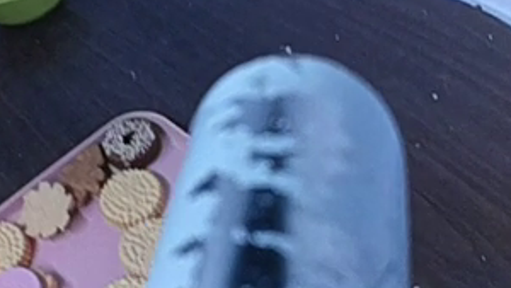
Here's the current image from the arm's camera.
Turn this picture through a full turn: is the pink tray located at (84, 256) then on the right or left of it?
Left
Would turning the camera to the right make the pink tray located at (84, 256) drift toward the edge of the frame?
Yes
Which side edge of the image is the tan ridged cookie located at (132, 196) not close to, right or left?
Right
